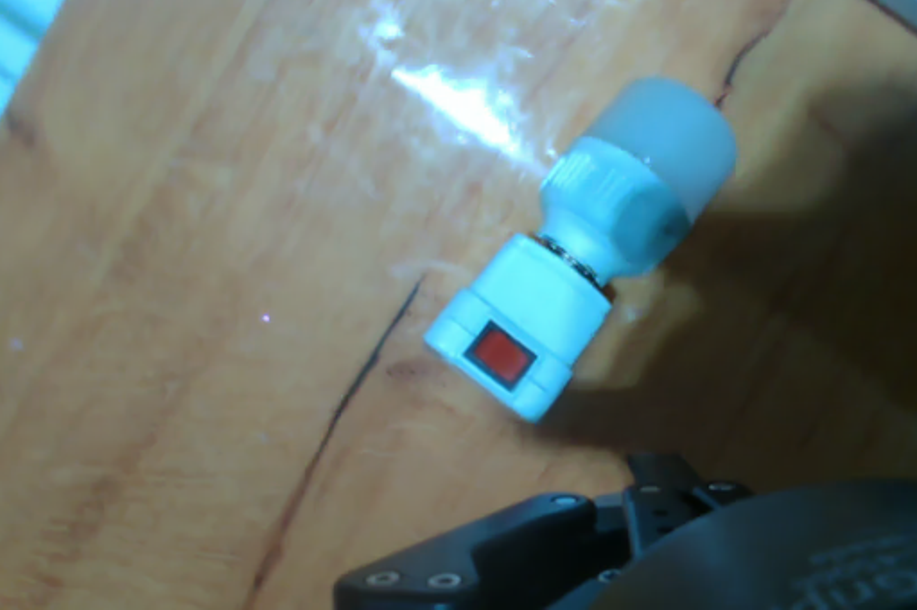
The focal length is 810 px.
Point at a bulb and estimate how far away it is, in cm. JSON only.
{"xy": [632, 185], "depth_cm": 25.0}
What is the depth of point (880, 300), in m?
0.307
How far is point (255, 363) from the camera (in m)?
0.321
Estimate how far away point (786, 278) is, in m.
0.308
